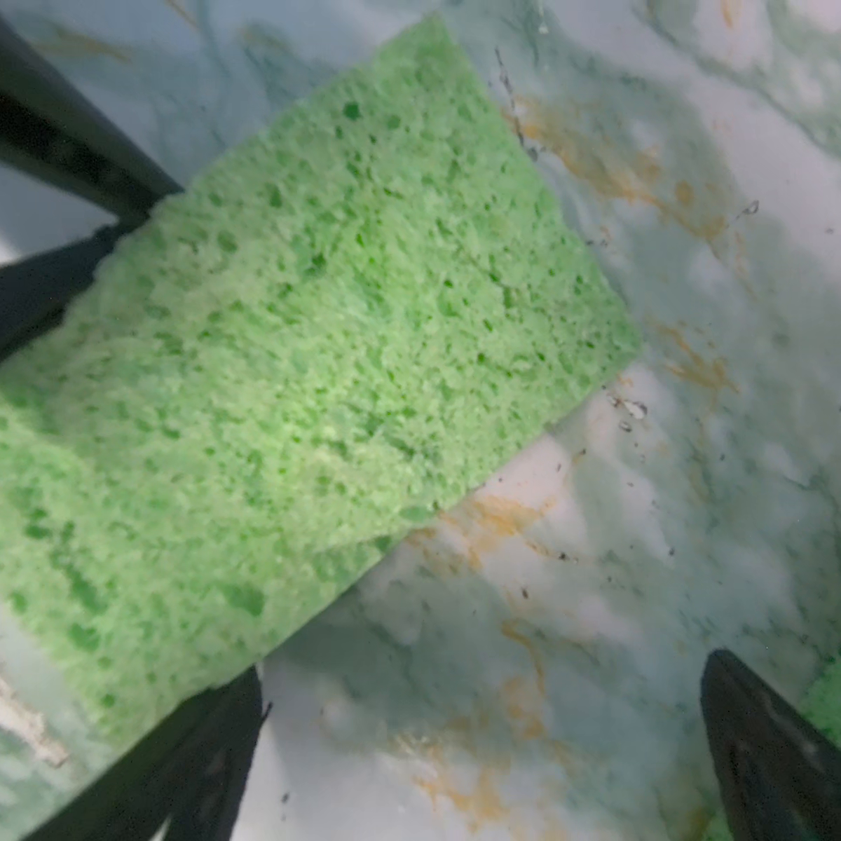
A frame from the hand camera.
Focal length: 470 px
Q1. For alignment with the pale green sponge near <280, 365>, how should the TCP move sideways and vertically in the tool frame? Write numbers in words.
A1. Three centimetres left; six centimetres up

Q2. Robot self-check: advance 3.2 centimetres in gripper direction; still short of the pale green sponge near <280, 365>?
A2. No

